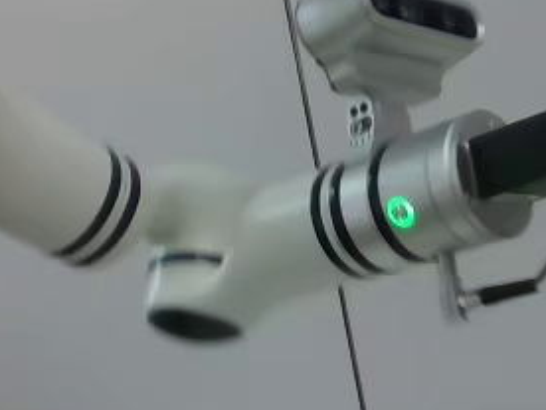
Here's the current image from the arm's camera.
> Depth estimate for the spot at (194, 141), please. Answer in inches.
Around 33.7 inches.
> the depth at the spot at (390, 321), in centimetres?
Estimated at 87.2 centimetres.
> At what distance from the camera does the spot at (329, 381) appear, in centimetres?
The depth is 87.3 centimetres.
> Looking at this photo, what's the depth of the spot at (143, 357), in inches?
Close to 34.0 inches.
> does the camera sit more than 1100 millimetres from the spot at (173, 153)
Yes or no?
No.
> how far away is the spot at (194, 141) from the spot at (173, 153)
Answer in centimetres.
About 1.7 centimetres, straight-line.
